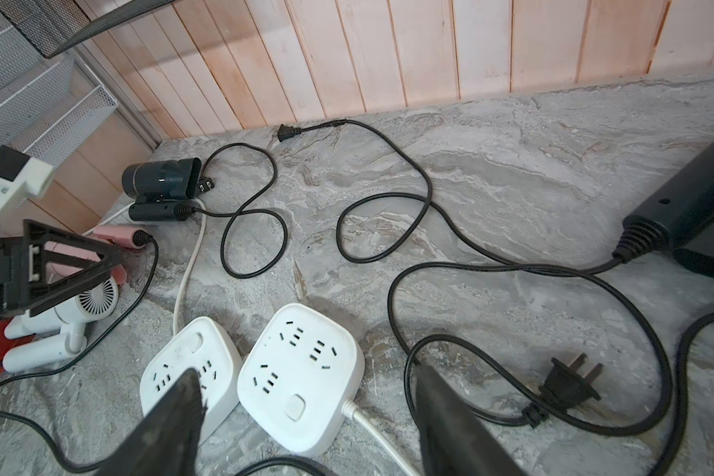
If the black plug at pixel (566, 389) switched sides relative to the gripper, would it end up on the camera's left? yes
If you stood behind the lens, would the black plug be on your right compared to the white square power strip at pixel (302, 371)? yes
